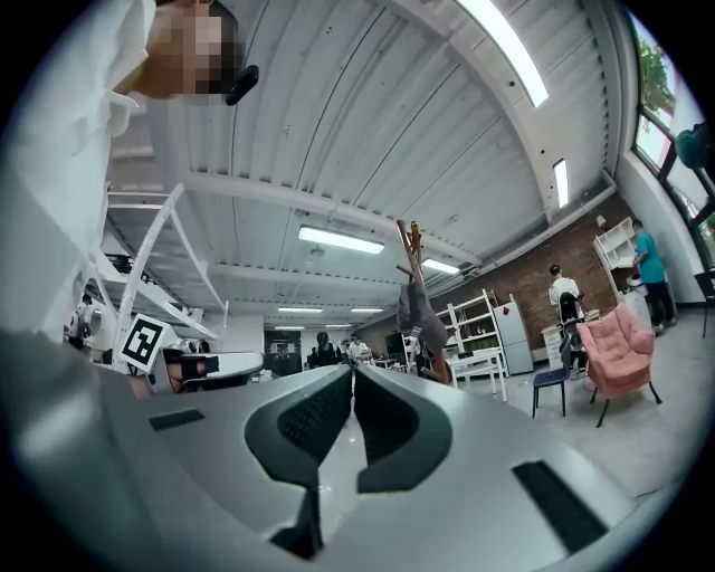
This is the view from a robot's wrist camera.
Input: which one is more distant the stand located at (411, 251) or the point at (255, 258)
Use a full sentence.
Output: Of the stand located at (411, 251) and the point at (255, 258), the one with the larger depth is the point at (255, 258).
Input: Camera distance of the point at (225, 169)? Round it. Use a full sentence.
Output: The depth of the point at (225, 169) is 129 centimetres.
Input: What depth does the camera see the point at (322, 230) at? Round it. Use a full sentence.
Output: The camera sees the point at (322, 230) at a depth of 193 centimetres.
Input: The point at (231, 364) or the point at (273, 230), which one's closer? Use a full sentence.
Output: From the camera's viewpoint, the closer of the point at (273, 230) and the point at (231, 364) is the point at (231, 364).
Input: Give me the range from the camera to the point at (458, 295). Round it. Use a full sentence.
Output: The depth of the point at (458, 295) is 429 centimetres.
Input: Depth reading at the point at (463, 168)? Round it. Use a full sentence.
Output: In this image, the depth of the point at (463, 168) is roughly 159 centimetres.
